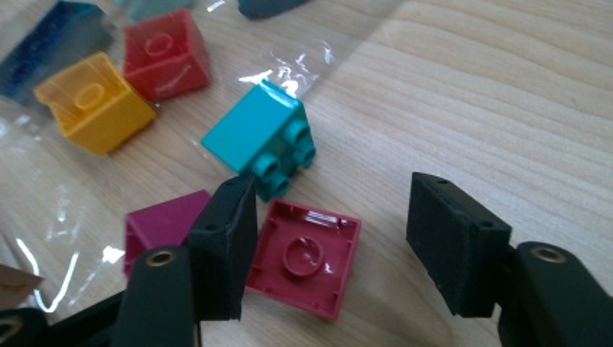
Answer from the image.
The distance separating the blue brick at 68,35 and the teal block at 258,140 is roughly 14.3cm.
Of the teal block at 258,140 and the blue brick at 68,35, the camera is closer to the teal block.
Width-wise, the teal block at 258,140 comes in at 3.1cm.
